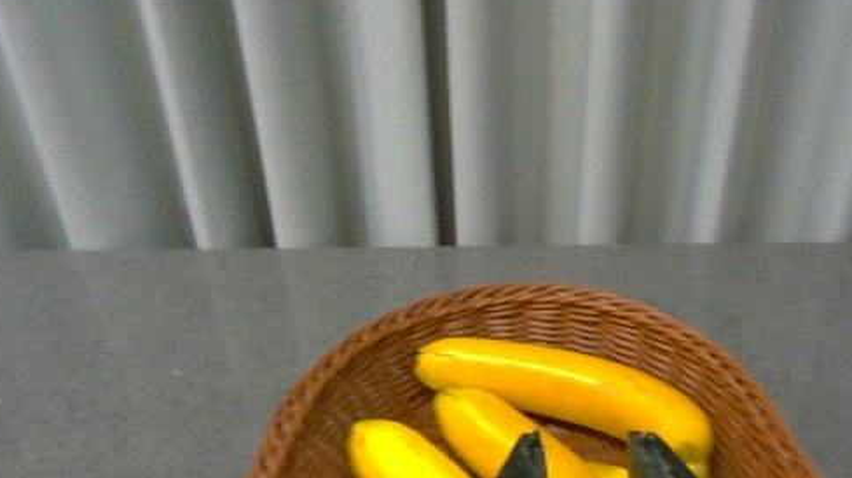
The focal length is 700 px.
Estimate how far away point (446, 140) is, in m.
0.640
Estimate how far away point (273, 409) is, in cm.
45.2
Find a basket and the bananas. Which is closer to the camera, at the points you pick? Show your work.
Basket: at (297, 461), depth ≈ 34.1 cm
Bananas: at (557, 391), depth ≈ 40.1 cm
Compare the depths: 34.1 < 40.1
Closer to the camera: basket
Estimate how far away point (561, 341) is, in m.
0.453
